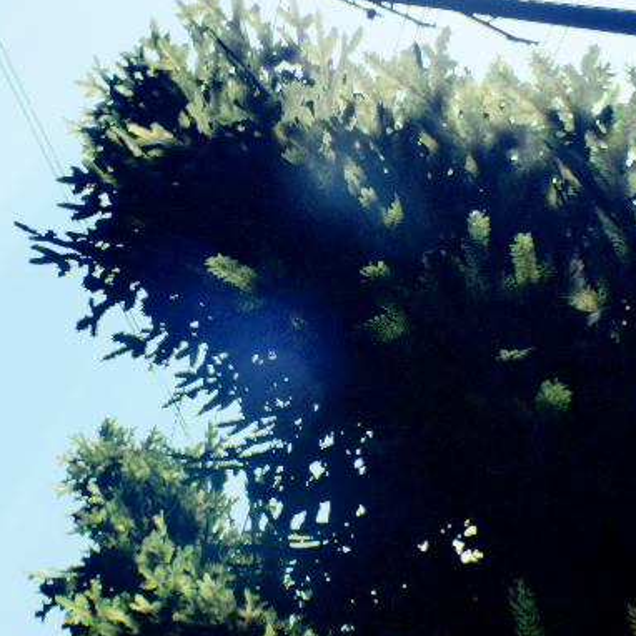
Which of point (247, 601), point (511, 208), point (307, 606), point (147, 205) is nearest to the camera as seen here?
point (307, 606)

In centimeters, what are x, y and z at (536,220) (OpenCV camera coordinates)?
(141, -64, 342)

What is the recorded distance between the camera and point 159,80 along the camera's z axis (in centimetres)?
540

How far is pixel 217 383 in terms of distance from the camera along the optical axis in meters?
4.89

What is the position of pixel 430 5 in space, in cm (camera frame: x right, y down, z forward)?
(140, -387, 621)

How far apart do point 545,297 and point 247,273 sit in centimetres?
136

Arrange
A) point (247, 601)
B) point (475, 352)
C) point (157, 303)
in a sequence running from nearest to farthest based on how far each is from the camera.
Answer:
1. point (475, 352)
2. point (157, 303)
3. point (247, 601)

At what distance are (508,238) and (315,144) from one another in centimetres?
131

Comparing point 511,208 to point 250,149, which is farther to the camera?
point 250,149

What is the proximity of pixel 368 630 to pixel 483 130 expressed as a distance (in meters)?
2.67

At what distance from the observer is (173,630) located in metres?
6.24

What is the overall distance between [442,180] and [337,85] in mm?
1045

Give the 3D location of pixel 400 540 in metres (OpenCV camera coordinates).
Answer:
(0.37, 0.99, 2.57)

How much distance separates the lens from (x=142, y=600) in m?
6.00

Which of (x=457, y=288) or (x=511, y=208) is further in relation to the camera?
(x=511, y=208)

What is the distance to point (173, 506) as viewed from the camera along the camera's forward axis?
7.95 m

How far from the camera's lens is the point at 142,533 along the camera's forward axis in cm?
750

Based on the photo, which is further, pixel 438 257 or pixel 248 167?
pixel 248 167

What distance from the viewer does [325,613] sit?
2620 mm

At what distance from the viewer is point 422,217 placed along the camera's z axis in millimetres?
3676

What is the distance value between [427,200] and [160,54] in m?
4.21

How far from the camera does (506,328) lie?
2.39 m

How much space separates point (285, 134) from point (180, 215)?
1.38 metres
